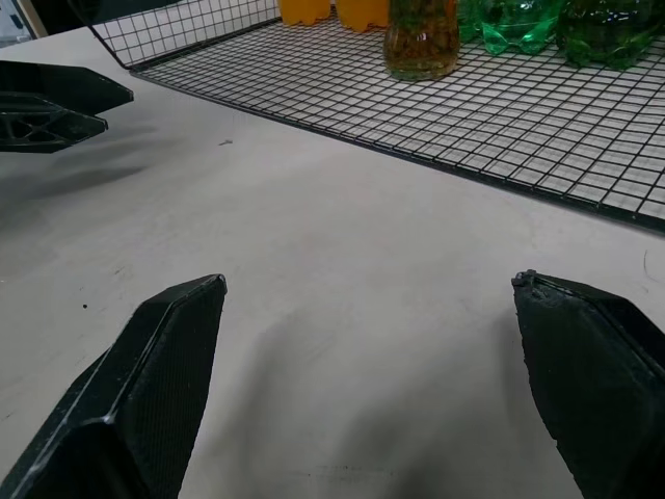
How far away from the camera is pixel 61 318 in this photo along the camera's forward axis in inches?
6.13

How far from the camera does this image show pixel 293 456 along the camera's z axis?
0.105 meters

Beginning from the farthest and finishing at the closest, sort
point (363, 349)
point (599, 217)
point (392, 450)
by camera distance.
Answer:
1. point (599, 217)
2. point (363, 349)
3. point (392, 450)

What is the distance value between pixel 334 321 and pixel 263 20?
47.9 centimetres

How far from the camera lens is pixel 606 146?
19.3 centimetres

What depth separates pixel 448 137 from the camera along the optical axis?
0.222 meters

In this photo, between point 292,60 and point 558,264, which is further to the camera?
point 292,60

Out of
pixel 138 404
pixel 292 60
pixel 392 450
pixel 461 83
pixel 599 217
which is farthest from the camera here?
pixel 292 60

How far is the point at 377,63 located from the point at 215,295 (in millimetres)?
289

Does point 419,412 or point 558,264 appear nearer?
point 419,412

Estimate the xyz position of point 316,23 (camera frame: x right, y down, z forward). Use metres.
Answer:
(-0.014, -0.248, 0.457)

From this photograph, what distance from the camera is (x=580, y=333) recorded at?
73 mm

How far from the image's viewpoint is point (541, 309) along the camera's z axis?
0.086 metres

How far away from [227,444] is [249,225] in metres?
0.099

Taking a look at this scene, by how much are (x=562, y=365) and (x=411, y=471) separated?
4.6 centimetres

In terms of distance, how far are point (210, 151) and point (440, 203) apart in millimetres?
145

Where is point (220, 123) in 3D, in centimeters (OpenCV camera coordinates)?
(-7.4, -8.4, 28.0)

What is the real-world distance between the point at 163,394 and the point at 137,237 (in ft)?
0.462

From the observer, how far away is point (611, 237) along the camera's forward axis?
0.148 m

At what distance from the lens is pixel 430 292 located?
140mm

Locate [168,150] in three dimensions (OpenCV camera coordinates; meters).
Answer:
(-0.101, -0.060, 0.258)

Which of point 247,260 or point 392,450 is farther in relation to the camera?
point 247,260

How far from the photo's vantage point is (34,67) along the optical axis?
0.811 ft
